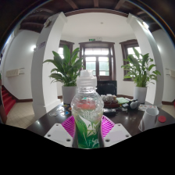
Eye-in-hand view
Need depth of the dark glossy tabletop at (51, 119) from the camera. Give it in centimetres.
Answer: 31.6 centimetres
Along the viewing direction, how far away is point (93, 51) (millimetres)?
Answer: 3595 millimetres
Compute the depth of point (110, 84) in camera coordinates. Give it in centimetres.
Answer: 101.1 centimetres
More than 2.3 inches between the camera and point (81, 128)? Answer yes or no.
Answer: yes
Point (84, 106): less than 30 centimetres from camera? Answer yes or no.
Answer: yes
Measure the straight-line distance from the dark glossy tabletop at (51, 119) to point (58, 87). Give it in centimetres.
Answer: 341.8 centimetres
